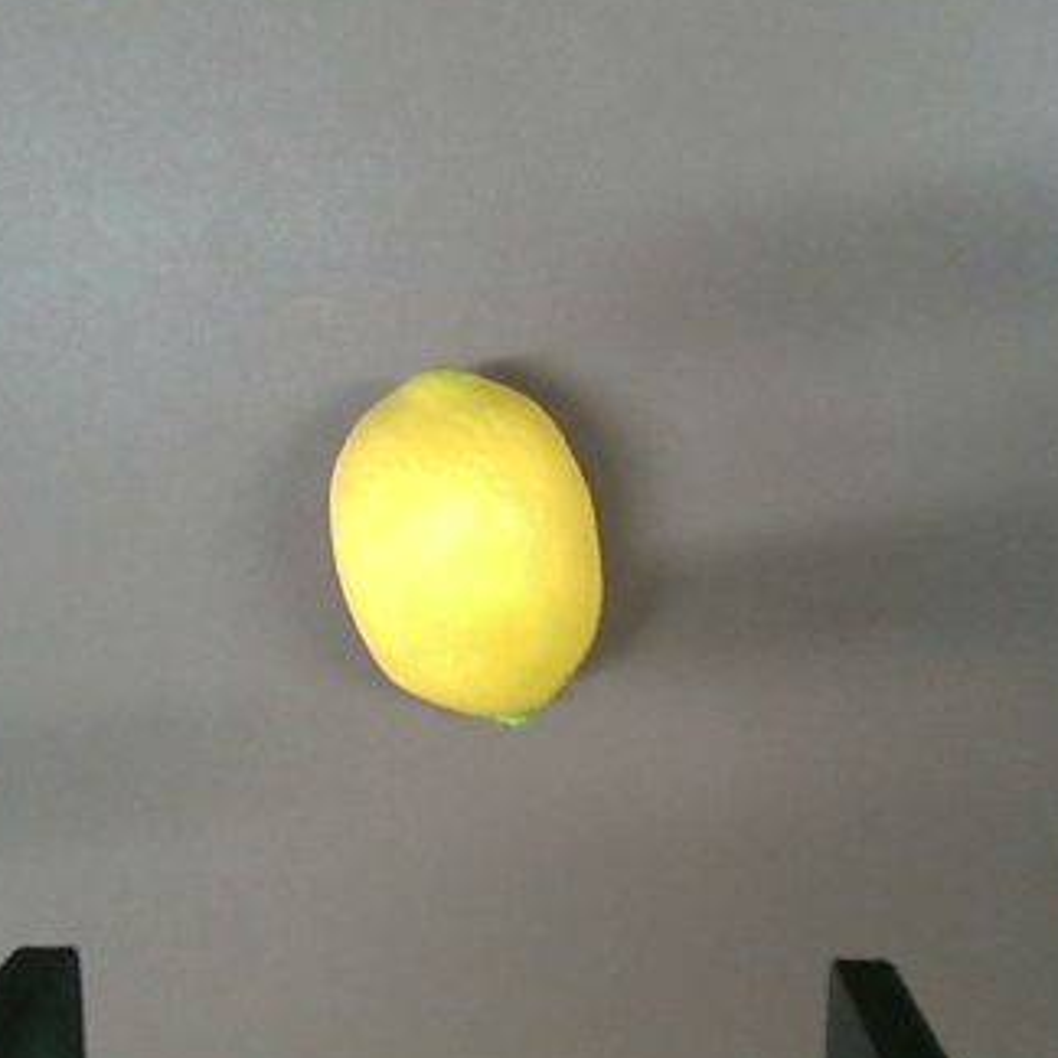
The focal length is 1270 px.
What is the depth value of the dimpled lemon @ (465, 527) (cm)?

27.5 cm.

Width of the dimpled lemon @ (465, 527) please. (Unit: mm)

61 mm.

